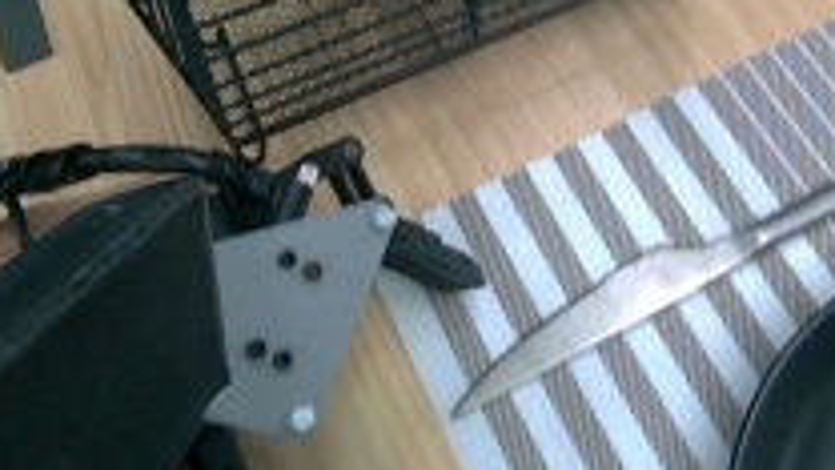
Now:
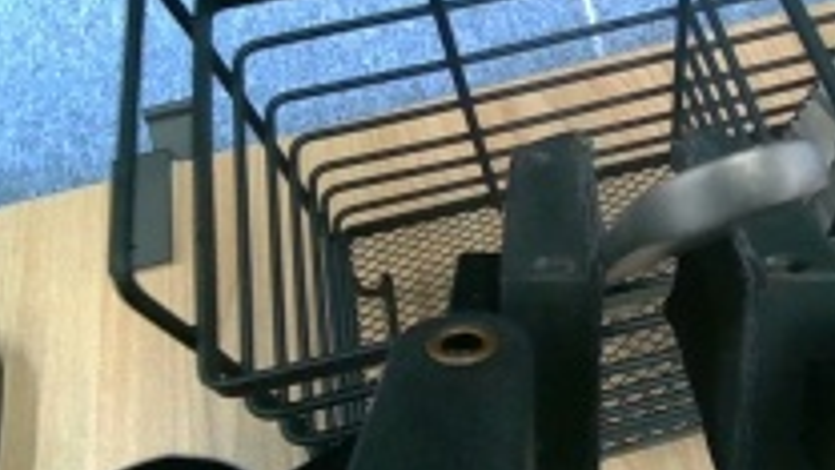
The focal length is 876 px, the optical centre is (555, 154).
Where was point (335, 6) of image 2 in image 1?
out of view
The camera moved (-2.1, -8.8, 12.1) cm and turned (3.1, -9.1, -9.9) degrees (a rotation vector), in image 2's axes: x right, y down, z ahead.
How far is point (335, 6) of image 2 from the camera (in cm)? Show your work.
In image 1: out of view, so can't triangulate
Depth ≈ 118.2 cm
